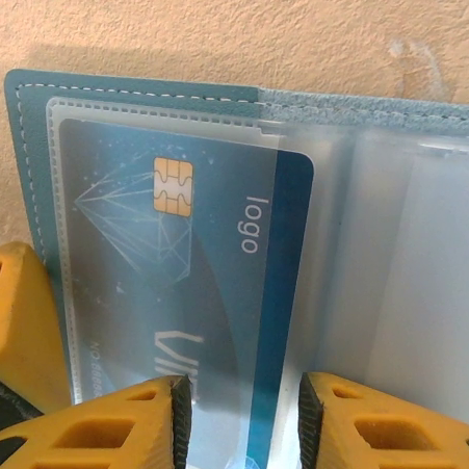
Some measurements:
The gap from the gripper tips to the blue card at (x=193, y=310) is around 0.023 m.
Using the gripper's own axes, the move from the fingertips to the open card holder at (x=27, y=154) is 0.050 m left, 0.049 m up and 0.023 m forward.
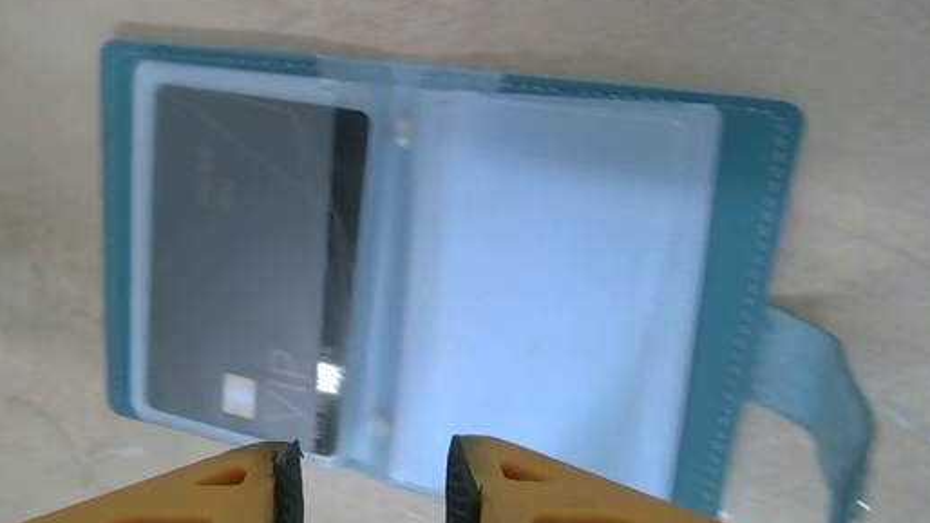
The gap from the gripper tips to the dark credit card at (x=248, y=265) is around 0.084 m.
